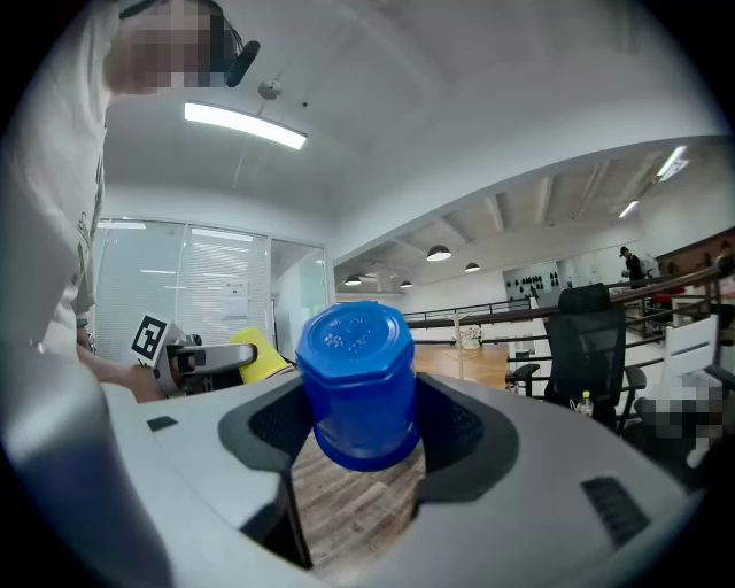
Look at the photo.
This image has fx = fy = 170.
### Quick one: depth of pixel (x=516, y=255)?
Looks like 532.1 cm.

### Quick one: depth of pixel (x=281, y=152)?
Looks like 206.6 cm.

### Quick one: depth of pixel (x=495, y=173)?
Looks like 124.8 cm.

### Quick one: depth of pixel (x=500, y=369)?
Looks like 74.8 cm.

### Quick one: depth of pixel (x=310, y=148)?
Looks like 212.1 cm.

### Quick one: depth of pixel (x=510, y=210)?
Looks like 415.8 cm.

